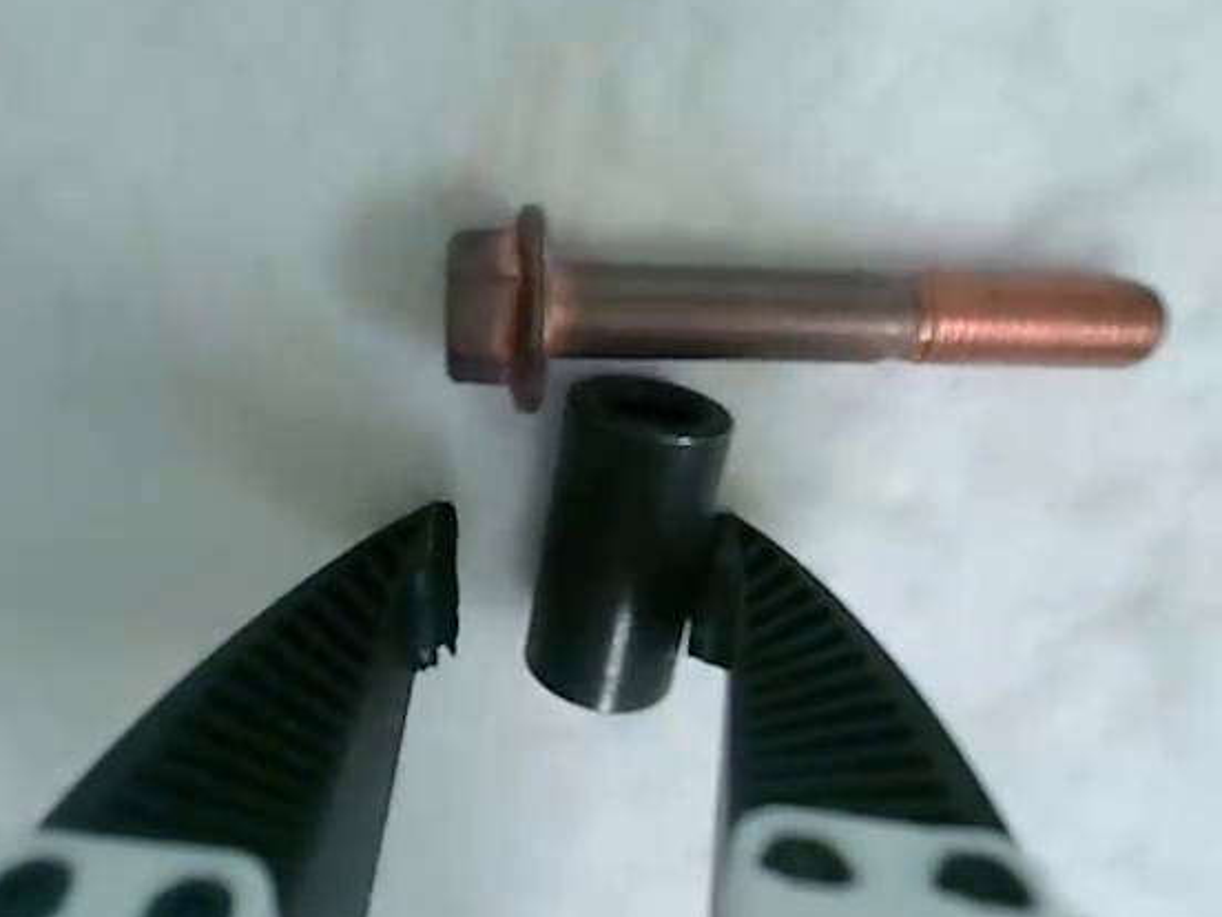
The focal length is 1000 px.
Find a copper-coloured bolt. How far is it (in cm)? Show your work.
Position in the image: (802, 315)
Endpoints: (446, 308), (1163, 308)
Size in the image = 1163 - 446 = 717 px
Actual size ≈ 7.8 cm
Depth = focal length × actual size / size in the image = 1000 × 7.8 / 717 = 10.9 cm
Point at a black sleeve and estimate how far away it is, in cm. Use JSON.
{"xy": [629, 543], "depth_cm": 11.2}
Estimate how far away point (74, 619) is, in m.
0.13
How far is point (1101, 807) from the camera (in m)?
0.14
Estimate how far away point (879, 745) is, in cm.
9.1
